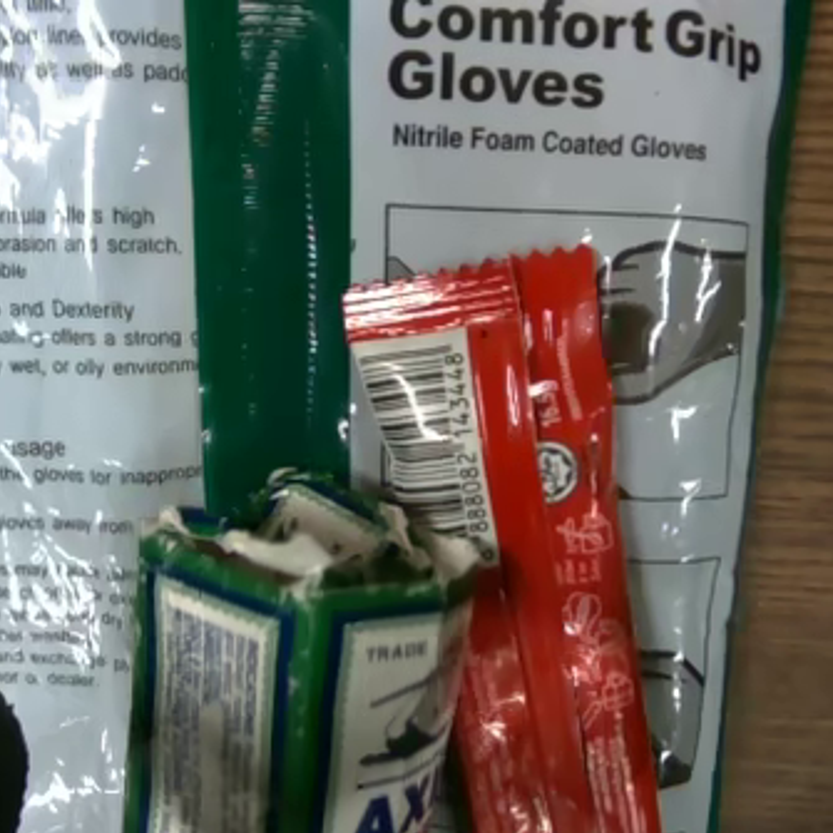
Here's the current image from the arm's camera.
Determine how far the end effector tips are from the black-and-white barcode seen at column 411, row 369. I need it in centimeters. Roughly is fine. Around 5 cm to the black-and-white barcode seen at column 411, row 369.
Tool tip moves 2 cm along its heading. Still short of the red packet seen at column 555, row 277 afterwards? Yep
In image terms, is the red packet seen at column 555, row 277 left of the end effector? Nope
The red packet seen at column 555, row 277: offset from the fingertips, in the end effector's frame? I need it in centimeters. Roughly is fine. In the tool frame, the offset from the fingertips to the red packet seen at column 555, row 277 is 2 cm right, 5 cm up and 4 cm forward.
